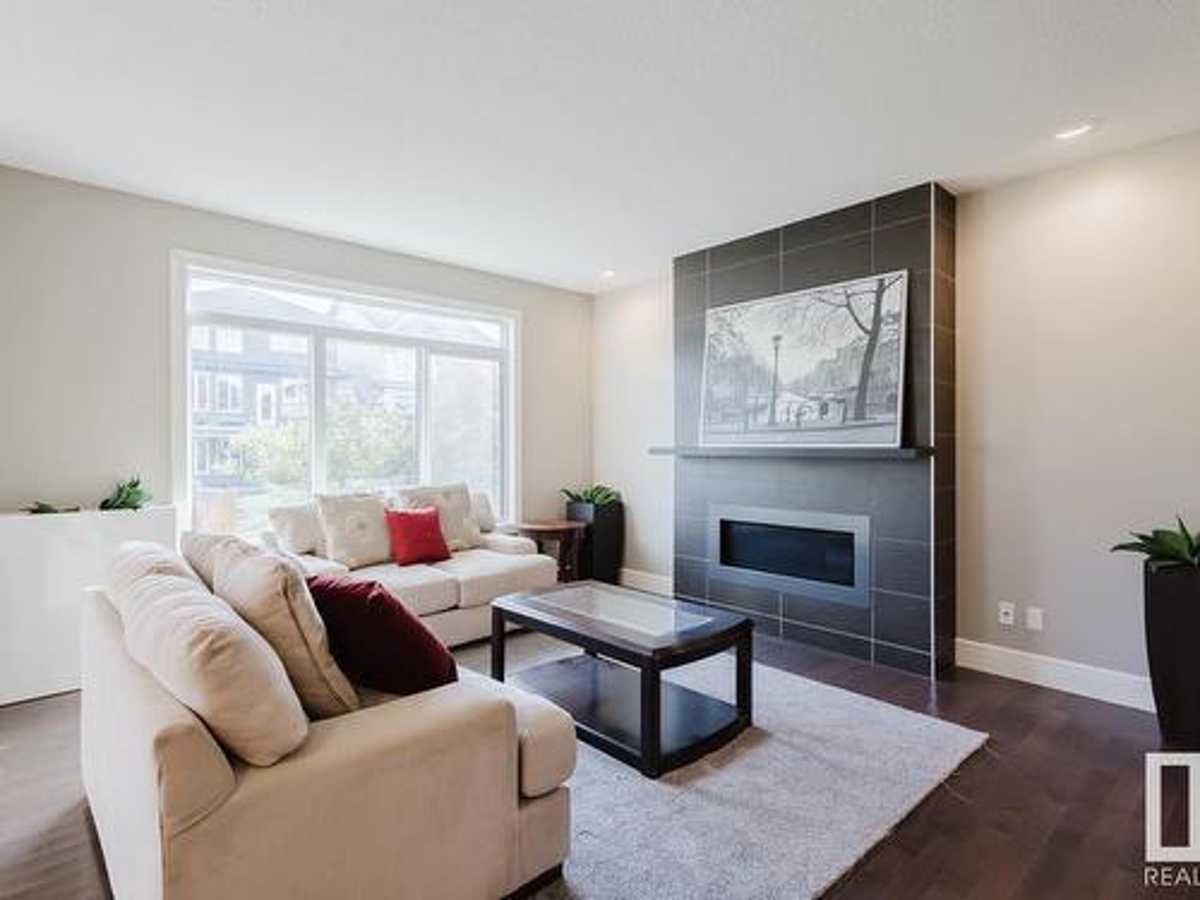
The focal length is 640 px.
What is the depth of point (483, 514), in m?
4.719
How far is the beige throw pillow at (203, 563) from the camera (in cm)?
200.4
